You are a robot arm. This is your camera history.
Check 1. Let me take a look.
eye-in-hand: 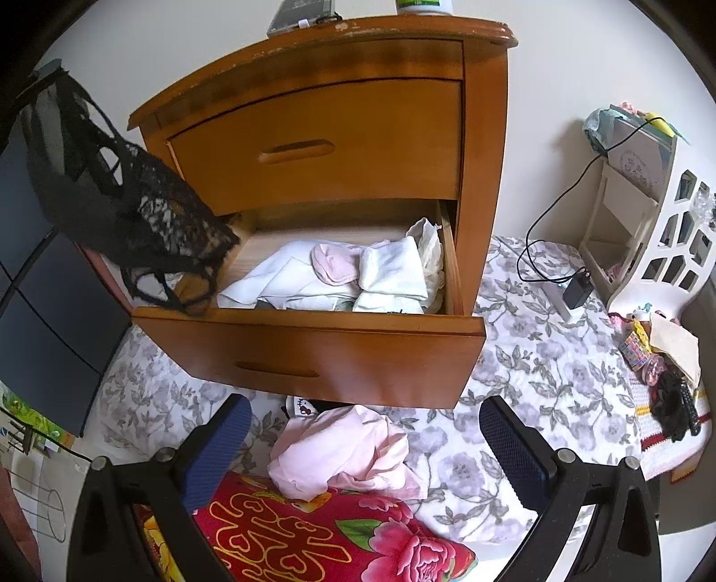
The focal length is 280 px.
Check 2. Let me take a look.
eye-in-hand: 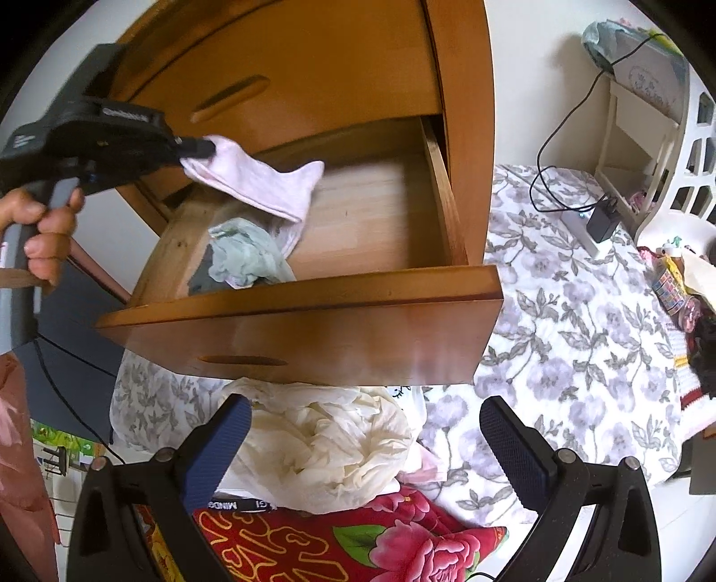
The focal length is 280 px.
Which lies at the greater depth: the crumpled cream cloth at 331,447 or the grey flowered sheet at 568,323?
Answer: grey flowered sheet
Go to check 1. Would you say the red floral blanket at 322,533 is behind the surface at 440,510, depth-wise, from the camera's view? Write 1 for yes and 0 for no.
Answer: 0
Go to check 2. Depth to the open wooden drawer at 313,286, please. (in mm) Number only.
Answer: 129
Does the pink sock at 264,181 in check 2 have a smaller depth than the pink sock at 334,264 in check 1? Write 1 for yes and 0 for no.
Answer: 1
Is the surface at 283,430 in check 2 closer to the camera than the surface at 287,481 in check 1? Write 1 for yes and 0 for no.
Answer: 1
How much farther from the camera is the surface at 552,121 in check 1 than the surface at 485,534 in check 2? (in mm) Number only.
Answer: 198
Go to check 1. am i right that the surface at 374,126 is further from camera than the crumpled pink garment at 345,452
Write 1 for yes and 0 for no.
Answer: 0
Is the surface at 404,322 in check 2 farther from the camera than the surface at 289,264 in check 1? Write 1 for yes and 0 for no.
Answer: 0
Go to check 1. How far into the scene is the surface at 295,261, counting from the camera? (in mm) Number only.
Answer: 326
